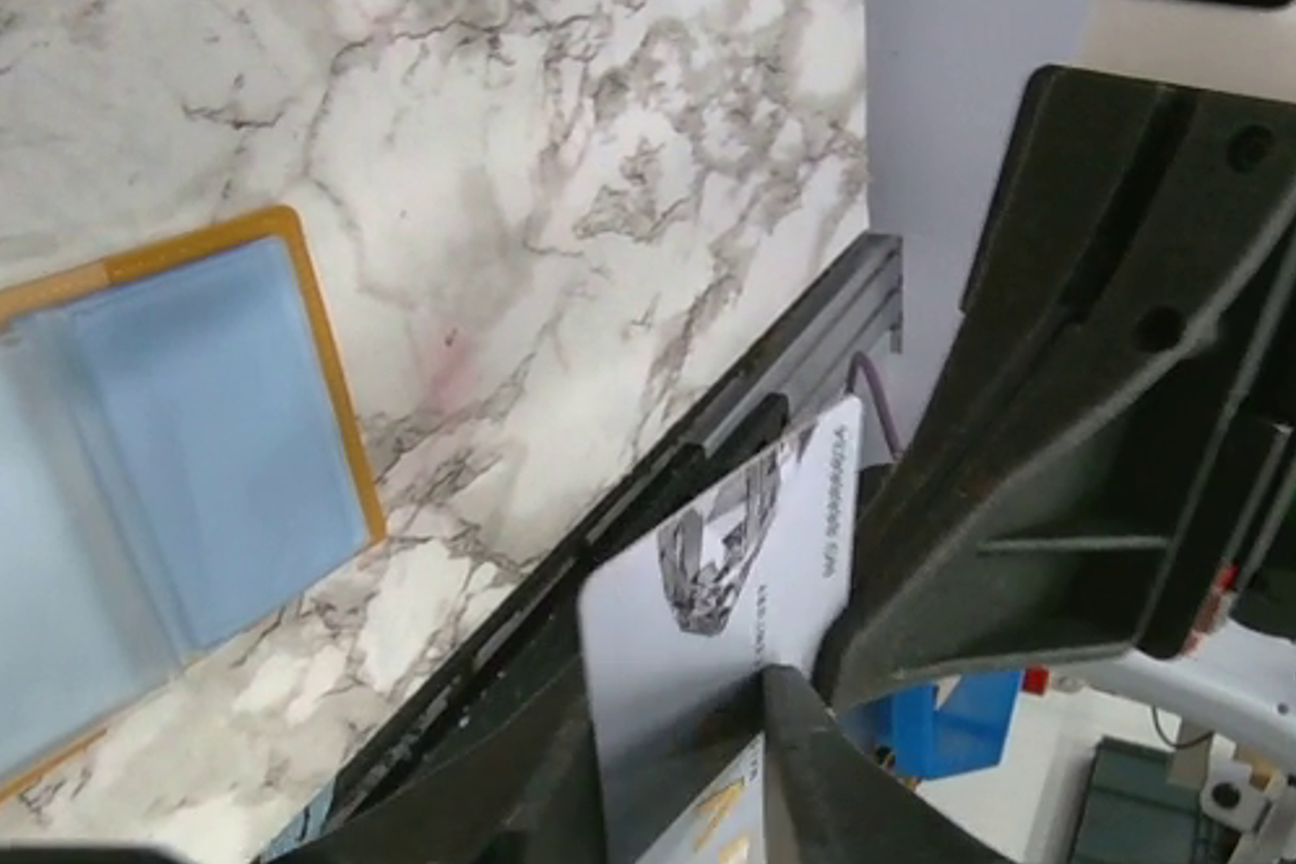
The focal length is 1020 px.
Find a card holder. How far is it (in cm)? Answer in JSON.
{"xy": [126, 474], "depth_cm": 23.6}
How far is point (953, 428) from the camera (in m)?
0.17
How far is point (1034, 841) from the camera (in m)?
2.67
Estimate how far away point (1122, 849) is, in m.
2.64
